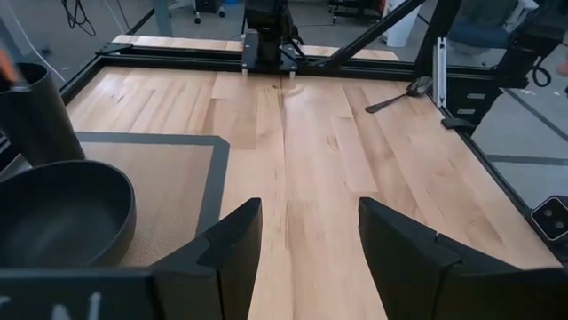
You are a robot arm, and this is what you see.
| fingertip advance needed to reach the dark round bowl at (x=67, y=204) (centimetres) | 18.5 |
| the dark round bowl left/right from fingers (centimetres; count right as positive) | -25.5 |
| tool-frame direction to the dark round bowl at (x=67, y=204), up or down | down |
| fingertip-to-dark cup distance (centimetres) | 38.8 |
